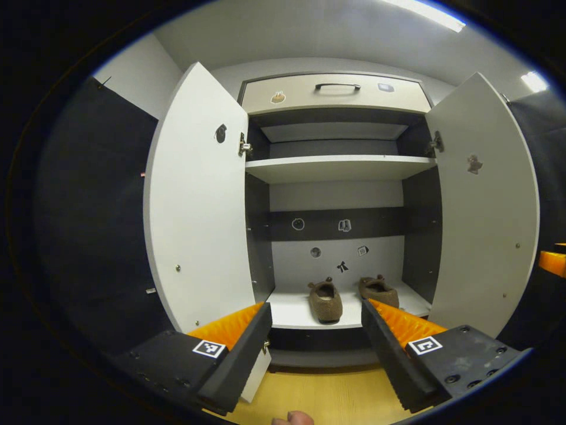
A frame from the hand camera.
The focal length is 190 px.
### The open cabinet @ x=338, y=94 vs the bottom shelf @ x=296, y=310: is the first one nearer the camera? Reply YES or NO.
YES.

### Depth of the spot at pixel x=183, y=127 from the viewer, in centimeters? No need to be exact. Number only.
21

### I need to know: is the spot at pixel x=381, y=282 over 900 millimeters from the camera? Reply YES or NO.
NO.

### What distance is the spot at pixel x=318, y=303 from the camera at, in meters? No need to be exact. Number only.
0.42

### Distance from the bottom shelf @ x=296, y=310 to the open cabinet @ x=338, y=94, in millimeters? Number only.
692

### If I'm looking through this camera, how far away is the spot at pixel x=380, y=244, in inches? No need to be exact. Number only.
24

